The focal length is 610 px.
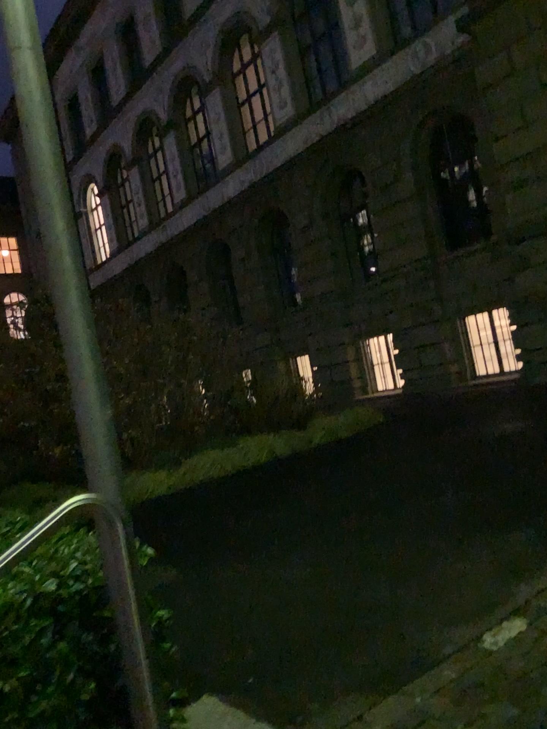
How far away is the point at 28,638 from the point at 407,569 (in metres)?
2.05

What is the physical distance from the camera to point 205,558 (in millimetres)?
4551

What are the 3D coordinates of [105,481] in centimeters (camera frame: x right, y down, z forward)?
(-48, 36, 173)

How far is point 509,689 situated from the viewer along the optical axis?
201 cm

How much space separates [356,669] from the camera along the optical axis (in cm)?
234

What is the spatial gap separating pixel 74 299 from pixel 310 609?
203 centimetres

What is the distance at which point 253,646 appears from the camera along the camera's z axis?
2.76 m

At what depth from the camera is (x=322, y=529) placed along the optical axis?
4.62 meters

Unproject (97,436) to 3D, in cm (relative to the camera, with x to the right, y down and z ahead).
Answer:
(-56, 25, 193)

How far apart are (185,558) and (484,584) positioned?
2.47 m

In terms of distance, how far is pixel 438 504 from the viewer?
456 cm

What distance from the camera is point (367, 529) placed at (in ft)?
14.2

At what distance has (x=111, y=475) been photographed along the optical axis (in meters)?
1.78

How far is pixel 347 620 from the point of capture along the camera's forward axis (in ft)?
9.29

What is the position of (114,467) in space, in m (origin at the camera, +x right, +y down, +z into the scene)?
(-0.48, 0.34, 1.84)
